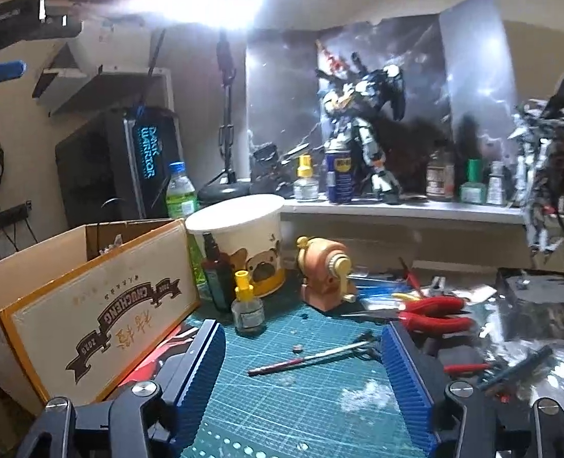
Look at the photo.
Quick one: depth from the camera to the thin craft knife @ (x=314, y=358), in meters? I'd say 0.36 m.
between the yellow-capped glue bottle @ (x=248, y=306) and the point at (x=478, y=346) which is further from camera That's the yellow-capped glue bottle @ (x=248, y=306).
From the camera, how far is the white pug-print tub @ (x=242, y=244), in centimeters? Depth: 49 cm.
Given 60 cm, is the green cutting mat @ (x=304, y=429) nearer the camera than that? Yep
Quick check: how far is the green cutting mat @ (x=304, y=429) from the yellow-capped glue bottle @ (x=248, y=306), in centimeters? Close to 21 cm.
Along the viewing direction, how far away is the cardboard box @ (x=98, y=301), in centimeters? 32 cm.
